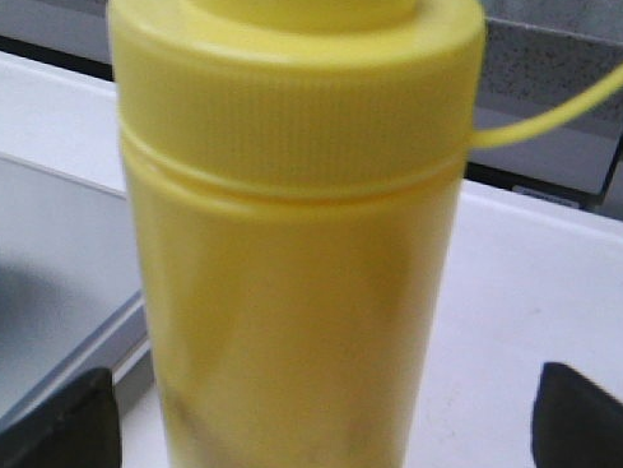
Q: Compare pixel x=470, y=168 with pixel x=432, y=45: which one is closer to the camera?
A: Pixel x=432, y=45 is closer to the camera.
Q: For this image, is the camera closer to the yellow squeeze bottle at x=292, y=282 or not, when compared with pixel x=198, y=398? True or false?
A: True.
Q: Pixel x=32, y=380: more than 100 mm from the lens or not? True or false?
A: True.
